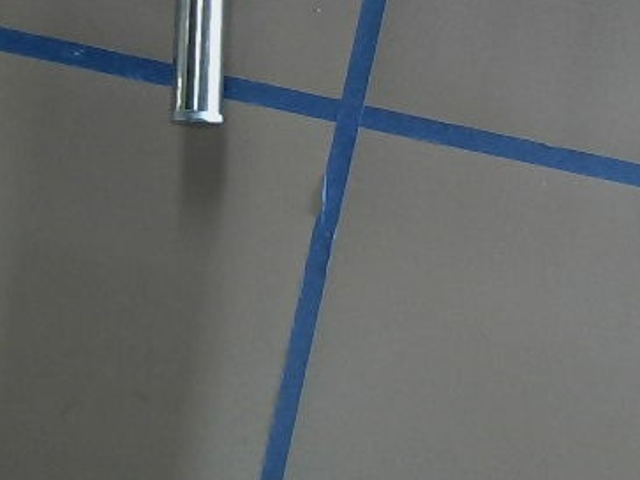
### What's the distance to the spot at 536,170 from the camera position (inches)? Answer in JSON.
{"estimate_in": 13.8}

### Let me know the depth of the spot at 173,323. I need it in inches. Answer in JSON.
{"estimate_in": 14.3}

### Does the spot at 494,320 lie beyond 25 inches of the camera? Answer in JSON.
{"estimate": false}

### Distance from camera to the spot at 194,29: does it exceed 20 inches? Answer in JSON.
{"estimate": false}

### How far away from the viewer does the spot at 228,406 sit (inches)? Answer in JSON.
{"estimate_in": 14.4}

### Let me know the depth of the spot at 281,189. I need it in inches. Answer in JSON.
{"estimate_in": 14.0}

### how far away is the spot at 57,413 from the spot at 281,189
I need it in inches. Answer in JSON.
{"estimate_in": 5.3}

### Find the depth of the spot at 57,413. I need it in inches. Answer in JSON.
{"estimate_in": 14.5}

